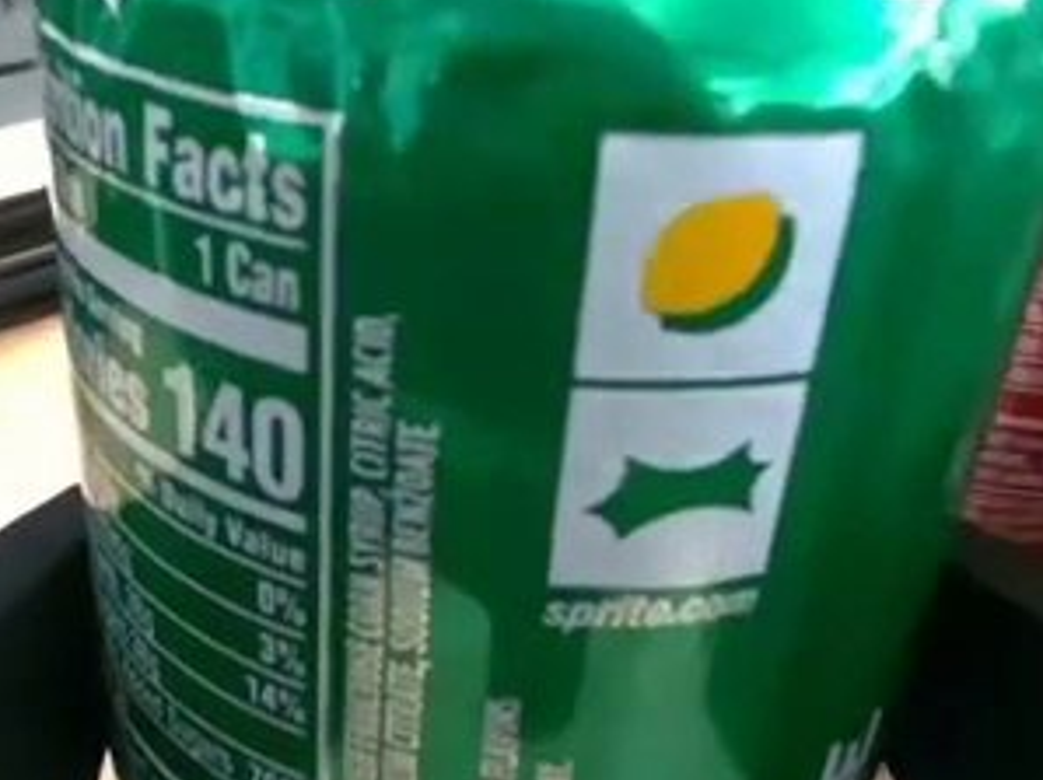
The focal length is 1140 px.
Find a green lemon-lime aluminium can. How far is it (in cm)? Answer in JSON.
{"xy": [554, 330], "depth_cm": 6.0}
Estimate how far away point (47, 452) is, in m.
0.412
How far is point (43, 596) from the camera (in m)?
0.080
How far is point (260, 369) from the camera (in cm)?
6.4
